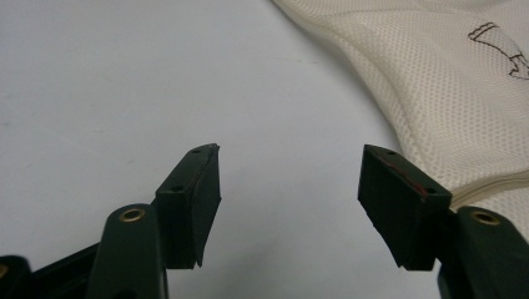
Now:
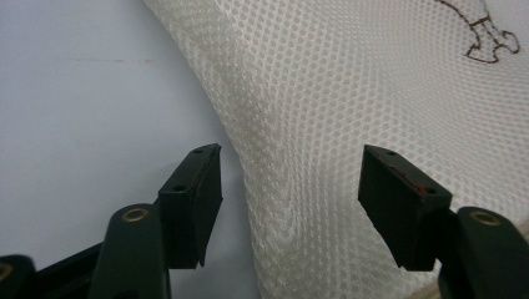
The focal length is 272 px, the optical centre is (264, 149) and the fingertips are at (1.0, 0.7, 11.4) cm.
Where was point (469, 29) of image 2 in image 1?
[509, 60]
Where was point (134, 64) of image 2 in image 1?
[308, 64]
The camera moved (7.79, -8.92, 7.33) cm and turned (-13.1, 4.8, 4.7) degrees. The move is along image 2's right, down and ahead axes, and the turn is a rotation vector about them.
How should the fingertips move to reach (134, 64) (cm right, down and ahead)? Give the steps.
Match in image 1: (308, 64)
Lens distortion: small
With the camera's turn undone = (308, 64) rotated by (13.1, -4.8, -4.7) degrees = (278, -12)
Parallax in x = 278 − 134 = 144 px
Pixels from centre = 278 − 264 = 14 px
Depth = (focal length × move right − pixels from centre × move ahead) / parallax = (272 × 7.79 − 14 × 7.33) / 144 = (2118.88 − 102.62) / 144 = 2016.26 / 144 = 14.0 cm
Right of the camera ≈ -6.8 cm
Down from the camera ≈ -4.5 cm
Offset = (right, down, depth) − fingertips = (-6.8, -4.5, 14.0) − (1.0, 0.7, 11.4) = (-7.8, -5.2, 2.6) cm
Between the fingers? no
